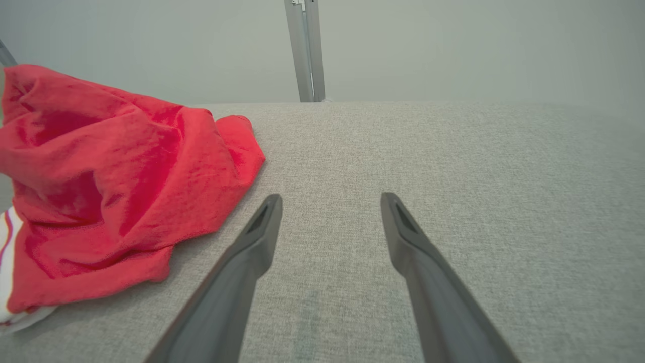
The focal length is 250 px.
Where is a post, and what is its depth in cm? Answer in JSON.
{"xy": [305, 50], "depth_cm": 60.9}
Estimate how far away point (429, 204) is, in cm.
19.1
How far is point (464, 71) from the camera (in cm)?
57.8
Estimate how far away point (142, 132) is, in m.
0.184
